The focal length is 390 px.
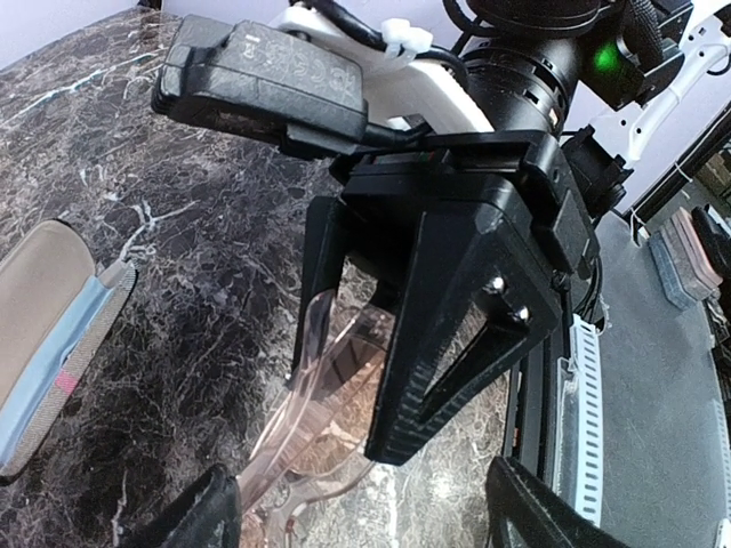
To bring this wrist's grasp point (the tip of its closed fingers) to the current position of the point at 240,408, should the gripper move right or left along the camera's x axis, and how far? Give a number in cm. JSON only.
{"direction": "left", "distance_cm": 7.5}

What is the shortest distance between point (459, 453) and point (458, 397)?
0.175 metres

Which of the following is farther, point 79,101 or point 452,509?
point 79,101

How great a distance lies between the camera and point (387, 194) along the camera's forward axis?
0.411 feet

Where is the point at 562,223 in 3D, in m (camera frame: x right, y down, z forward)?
(0.060, -0.015, 0.102)

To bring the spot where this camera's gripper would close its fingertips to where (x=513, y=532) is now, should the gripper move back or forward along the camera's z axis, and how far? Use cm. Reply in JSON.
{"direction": "back", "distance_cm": 1.7}

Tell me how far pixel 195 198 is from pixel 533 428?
35.1 cm

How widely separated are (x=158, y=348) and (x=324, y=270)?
0.157m

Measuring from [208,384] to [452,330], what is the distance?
0.609 feet

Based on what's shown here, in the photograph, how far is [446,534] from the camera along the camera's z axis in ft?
0.728

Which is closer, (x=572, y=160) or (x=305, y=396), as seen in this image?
(x=305, y=396)

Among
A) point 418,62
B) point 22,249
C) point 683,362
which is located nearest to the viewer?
point 418,62

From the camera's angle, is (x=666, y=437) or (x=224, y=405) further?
(x=666, y=437)

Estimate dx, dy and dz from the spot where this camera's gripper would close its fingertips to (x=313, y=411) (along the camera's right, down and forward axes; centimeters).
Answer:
(-1.7, -0.7, 3.8)

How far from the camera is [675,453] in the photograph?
335 mm

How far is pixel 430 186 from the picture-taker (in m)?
0.113

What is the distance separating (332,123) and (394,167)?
0.044 meters

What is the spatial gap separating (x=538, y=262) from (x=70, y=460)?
258mm

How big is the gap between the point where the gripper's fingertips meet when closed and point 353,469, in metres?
0.029

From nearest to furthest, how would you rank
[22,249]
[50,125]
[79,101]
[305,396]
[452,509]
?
[305,396], [22,249], [452,509], [50,125], [79,101]

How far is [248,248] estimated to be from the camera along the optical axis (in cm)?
30.4

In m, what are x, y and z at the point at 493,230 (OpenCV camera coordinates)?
(0.034, -0.011, 0.093)

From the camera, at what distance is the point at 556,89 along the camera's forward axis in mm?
134

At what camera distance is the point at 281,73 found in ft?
0.265

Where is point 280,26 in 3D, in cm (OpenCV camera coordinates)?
(-1.8, -6.0, 8.1)

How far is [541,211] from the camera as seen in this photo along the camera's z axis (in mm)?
103

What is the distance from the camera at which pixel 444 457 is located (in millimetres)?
257
